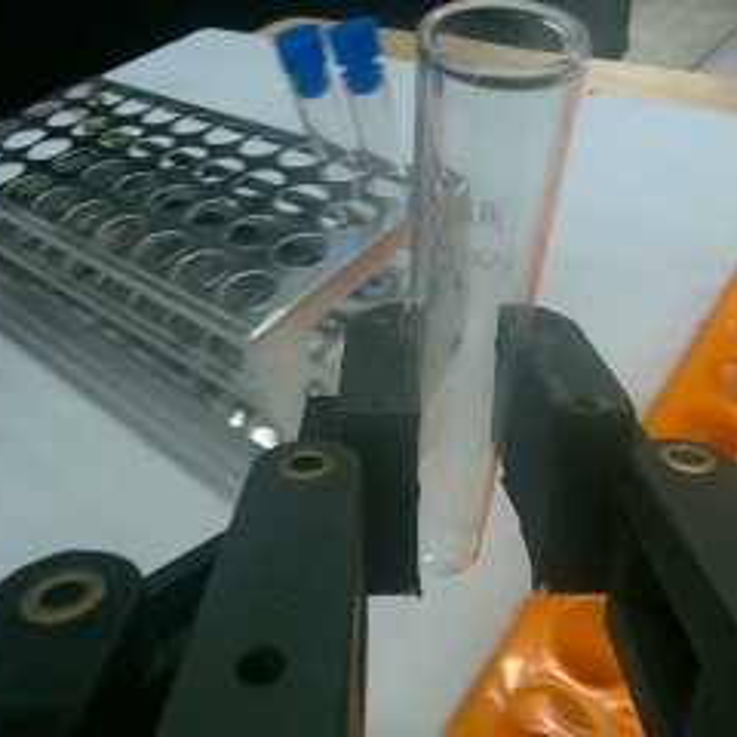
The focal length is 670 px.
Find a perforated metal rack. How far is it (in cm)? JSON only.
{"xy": [142, 207], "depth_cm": 24.7}
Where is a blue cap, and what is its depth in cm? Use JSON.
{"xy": [296, 41], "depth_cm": 21.7}
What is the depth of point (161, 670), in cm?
6.1
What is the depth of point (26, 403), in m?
0.289
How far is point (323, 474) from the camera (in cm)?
7.1
